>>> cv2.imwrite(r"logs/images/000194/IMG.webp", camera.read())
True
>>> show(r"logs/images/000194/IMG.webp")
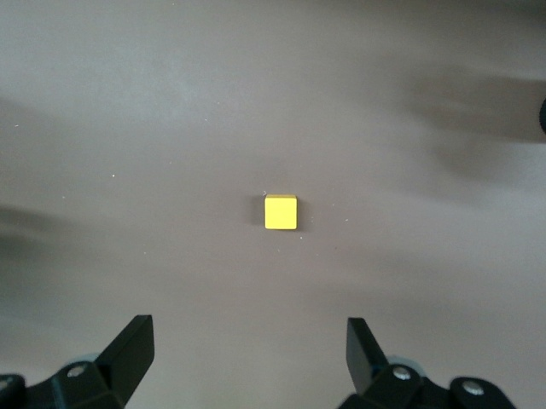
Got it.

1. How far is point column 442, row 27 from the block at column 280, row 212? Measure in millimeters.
384 millimetres
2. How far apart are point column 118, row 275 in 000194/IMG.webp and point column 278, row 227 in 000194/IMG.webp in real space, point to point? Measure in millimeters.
320 millimetres
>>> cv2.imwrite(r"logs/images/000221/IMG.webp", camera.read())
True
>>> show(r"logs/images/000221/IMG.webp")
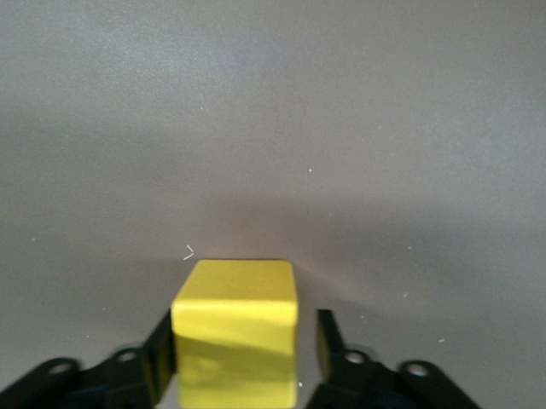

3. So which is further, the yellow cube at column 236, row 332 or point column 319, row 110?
point column 319, row 110
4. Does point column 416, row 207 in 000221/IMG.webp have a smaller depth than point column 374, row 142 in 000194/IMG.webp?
yes
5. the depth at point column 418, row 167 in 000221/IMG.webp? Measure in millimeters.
165 millimetres
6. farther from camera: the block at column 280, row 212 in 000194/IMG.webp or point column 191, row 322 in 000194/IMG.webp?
point column 191, row 322 in 000194/IMG.webp
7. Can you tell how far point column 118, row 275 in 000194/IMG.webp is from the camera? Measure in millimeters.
605 millimetres
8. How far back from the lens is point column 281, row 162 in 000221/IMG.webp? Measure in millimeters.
165 millimetres
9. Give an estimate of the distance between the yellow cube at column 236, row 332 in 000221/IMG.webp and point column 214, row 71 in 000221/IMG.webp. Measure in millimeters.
119 millimetres
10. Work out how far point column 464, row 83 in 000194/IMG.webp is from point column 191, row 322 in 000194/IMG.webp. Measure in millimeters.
622 millimetres
